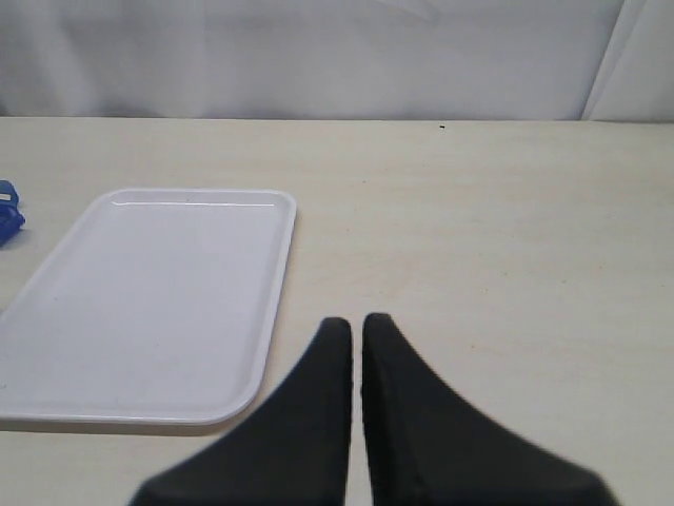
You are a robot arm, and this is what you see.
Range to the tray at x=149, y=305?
405 mm
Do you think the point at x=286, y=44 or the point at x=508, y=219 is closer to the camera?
the point at x=508, y=219
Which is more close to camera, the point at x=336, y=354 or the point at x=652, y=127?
the point at x=336, y=354
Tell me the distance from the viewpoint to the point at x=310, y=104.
690 mm
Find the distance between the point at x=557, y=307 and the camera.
400 mm
